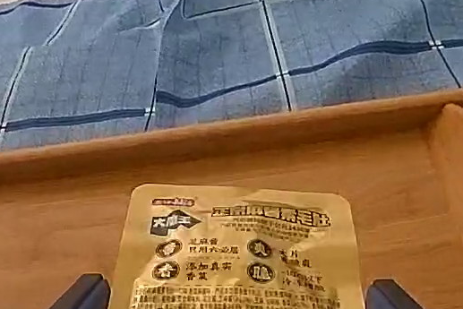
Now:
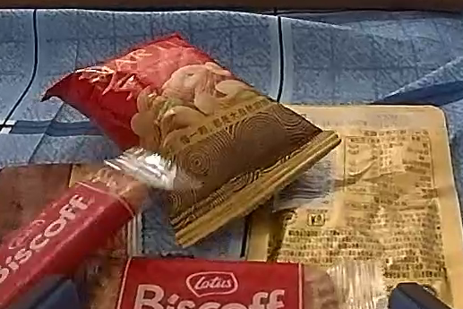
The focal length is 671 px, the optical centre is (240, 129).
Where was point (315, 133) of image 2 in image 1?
out of view
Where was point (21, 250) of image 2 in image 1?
out of view
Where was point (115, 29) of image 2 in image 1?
out of view
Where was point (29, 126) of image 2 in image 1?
out of view
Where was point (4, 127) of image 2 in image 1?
out of view
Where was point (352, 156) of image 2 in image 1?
out of view
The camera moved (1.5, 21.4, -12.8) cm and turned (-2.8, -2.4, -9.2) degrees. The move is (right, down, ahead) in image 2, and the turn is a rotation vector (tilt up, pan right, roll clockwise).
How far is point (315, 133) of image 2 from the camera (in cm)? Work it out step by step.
Match in image 1: out of view, so can't triangulate
Depth by eye ≈ 21.9 cm
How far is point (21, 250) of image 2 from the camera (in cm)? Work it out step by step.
Match in image 1: out of view, so can't triangulate
Depth by eye ≈ 16.4 cm
